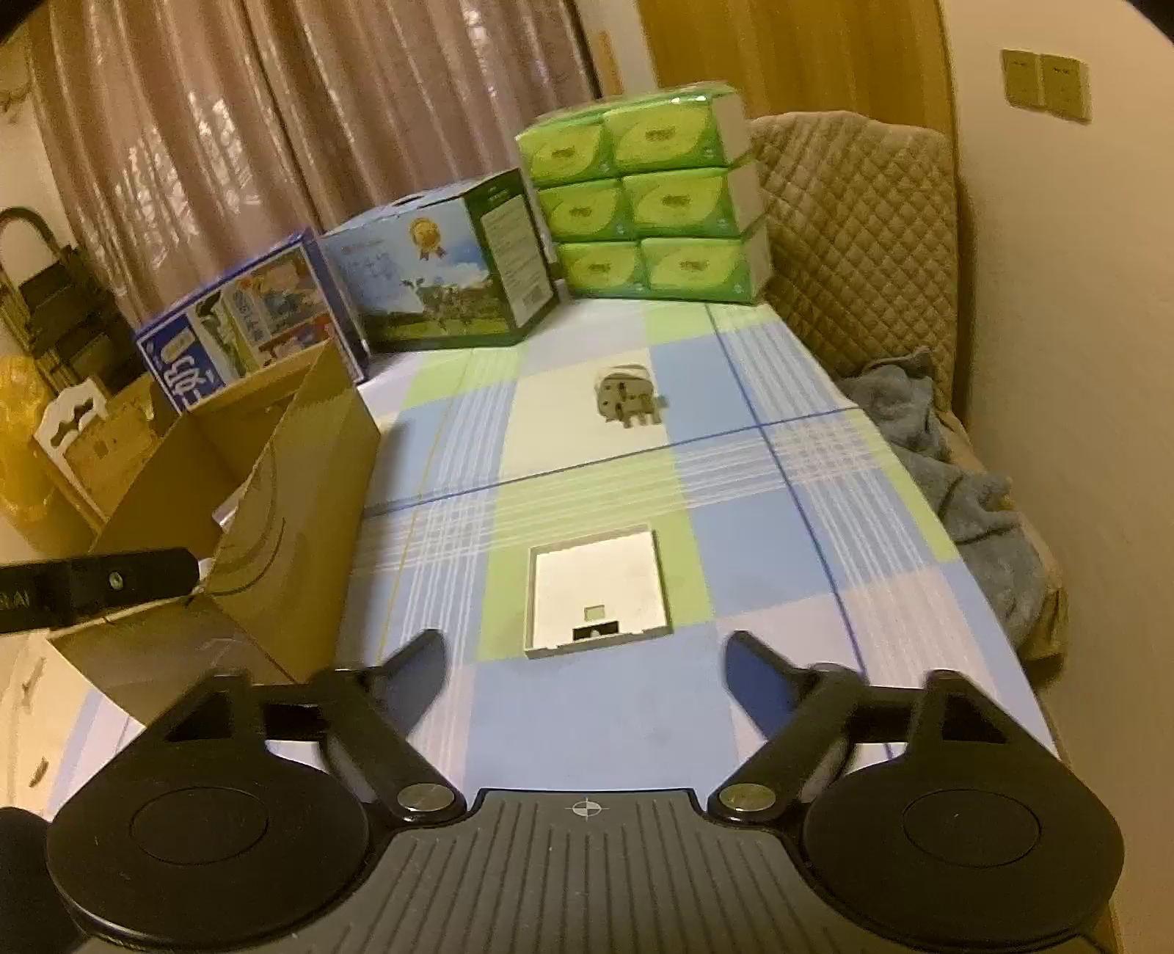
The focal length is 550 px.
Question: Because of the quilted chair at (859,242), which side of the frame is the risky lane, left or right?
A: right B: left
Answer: A

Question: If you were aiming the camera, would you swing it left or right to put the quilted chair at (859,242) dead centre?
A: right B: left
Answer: A

